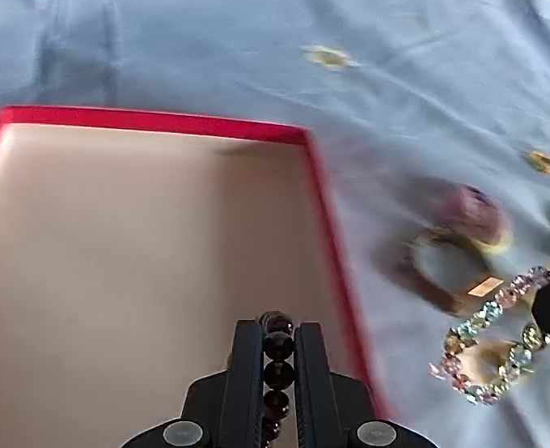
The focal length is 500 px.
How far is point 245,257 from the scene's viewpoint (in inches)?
11.19

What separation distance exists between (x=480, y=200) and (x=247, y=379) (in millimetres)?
280

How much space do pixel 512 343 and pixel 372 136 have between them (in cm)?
17.7

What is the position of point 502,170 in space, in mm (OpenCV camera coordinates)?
(188, -43, 380)

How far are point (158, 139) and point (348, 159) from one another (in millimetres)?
133

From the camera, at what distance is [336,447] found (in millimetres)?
80

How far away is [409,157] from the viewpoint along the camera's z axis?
1.156ft

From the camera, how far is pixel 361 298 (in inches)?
11.06

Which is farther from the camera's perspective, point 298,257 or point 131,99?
point 131,99

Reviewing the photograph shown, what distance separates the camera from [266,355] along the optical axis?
11.4cm

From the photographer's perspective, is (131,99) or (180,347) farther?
(131,99)

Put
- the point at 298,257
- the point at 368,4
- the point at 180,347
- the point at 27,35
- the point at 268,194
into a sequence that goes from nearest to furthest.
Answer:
the point at 180,347
the point at 298,257
the point at 268,194
the point at 27,35
the point at 368,4

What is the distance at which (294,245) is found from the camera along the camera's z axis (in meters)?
0.296

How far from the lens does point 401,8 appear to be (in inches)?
19.30

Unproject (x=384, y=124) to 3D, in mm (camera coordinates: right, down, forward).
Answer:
(87, -79, 387)

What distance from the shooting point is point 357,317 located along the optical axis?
9.36 inches

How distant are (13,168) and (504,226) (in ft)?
1.084

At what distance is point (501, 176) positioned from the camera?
363 millimetres

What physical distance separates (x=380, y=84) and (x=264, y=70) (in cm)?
10.6

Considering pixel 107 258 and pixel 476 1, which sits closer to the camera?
pixel 107 258

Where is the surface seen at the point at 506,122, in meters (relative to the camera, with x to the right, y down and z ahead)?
(0.229, -0.099, 0.448)

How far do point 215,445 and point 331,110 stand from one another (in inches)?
12.72

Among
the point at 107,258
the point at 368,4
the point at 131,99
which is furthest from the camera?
the point at 368,4
